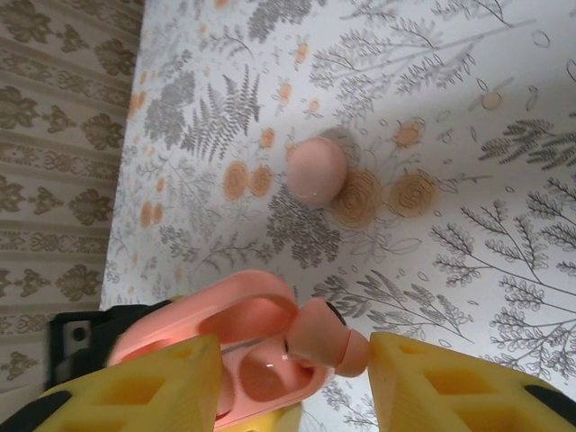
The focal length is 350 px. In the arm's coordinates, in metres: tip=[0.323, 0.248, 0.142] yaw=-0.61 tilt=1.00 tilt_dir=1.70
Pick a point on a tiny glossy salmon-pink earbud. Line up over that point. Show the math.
Tiny glossy salmon-pink earbud: at (319, 337)
Where the gripper would land: (304, 348)
Gap right in the picture ≈ 0.003 m
Gap up in the picture ≈ 0.002 m
Picture right, in the arm's axes = (cos(yaw), sin(yaw)) = (cos(-0.61), sin(-0.61)) = (0.820, -0.573)
Picture up, in the arm's axes = (-sin(yaw), cos(yaw)) = (0.573, 0.820)
Move = gap right * picture right + gap up * picture up = 0.003 * (0.820, -0.573) + 0.002 * (0.573, 0.820) = (0.004, 0.000) m
Goal = tip + move = (0.323, 0.248) + (0.004, 0.000) = (0.327, 0.248) m
Distance to move = sqrt(0.004^2 + 0.000^2) = 0.004 m
Already lined up (within 0.02 m)? 0.004 < 0.02, so yes
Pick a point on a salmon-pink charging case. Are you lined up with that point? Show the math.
Salmon-pink charging case: at (250, 308)
Where the gripper would land: (304, 348)
Gap right in the picture ≈ -0.010 m
Gap up in the picture ≈ 0.010 m
Picture right, in the arm's axes = (cos(yaw), sin(yaw)) = (cos(-0.61), sin(-0.61)) = (0.820, -0.573)
Picture up, in the arm's axes = (-sin(yaw), cos(yaw)) = (0.573, 0.820)
Move = gap right * picture right + gap up * picture up = -0.010 * (0.820, -0.573) + 0.010 * (0.573, 0.820) = (-0.002, 0.014) m
Goal = tip + move = (0.323, 0.248) + (-0.002, 0.014) = (0.321, 0.262) m
Distance to move = sqrt((-0.002)^2 + 0.014^2) = 0.014 m
Lined up (within 0.02 m)? 0.014 < 0.02, so yes
